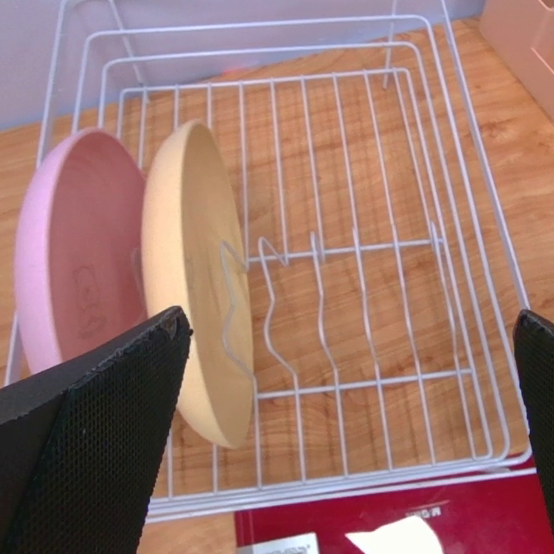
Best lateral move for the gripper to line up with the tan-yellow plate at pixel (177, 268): left.
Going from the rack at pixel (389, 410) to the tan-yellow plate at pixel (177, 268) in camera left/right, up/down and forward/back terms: 106mm left, 112mm up and 172mm back.
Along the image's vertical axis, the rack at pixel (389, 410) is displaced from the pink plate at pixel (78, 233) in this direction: down.
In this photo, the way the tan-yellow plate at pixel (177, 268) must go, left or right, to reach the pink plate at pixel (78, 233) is left.
